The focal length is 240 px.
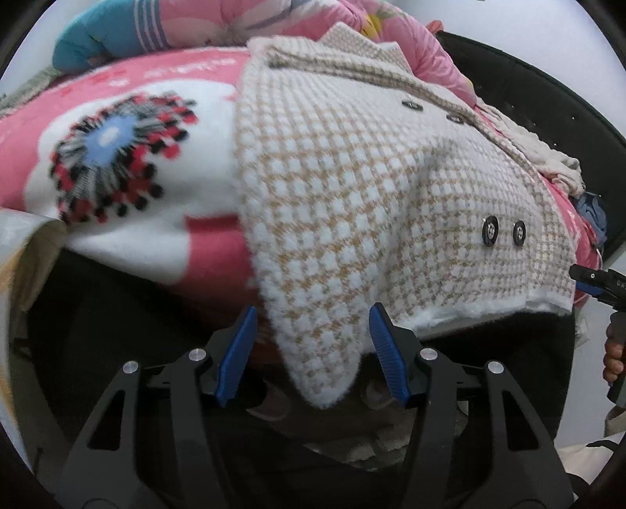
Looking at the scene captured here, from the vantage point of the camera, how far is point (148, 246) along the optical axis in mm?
120

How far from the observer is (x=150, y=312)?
0.412 feet

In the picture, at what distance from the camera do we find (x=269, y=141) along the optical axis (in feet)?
0.414

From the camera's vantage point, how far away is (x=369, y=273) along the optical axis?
0.429 ft

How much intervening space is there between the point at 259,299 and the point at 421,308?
122 millimetres

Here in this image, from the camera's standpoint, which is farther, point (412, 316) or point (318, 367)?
point (412, 316)

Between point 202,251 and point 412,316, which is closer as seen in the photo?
point 202,251

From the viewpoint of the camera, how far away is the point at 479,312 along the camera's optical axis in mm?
175

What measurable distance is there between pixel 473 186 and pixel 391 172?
0.285 ft

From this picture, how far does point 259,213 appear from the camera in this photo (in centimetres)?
12.4

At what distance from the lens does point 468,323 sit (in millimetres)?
192

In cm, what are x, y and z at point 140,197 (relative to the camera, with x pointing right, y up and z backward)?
(-10.7, 3.2, -11.7)

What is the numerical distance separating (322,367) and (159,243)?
0.398 ft

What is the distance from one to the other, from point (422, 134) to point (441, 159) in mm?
25

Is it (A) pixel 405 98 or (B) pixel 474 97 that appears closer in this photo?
(A) pixel 405 98

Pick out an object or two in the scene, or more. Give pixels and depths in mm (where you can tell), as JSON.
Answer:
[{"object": "blue striped pillow", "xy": [98, 42]}, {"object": "pink blanket", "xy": [211, 250], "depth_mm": 133}]

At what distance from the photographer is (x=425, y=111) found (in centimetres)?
23.1

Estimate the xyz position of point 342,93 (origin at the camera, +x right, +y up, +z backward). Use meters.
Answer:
(0.026, 0.145, -0.189)
